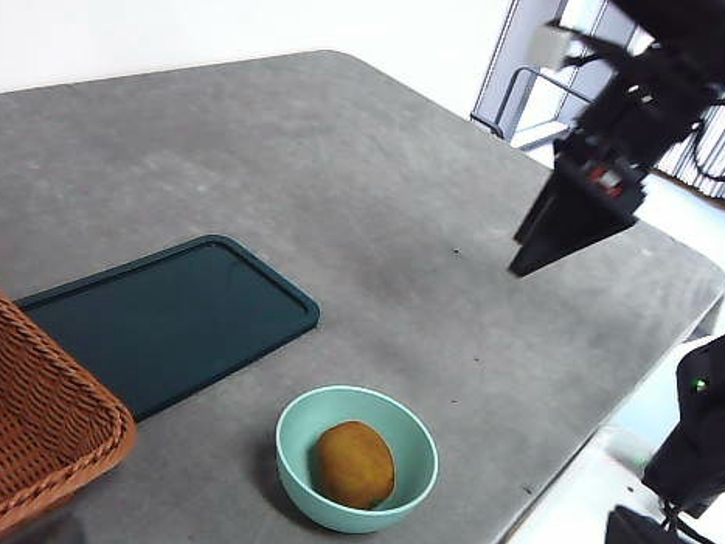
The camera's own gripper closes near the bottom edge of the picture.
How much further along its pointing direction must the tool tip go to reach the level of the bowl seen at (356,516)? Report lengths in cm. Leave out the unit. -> 30.1
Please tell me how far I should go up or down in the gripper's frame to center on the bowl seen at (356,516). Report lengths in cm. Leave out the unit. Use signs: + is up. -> -19.3
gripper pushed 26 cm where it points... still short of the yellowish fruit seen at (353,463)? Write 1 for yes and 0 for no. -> 1
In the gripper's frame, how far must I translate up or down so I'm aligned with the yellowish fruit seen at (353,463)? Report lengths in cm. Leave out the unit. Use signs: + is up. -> -17.7
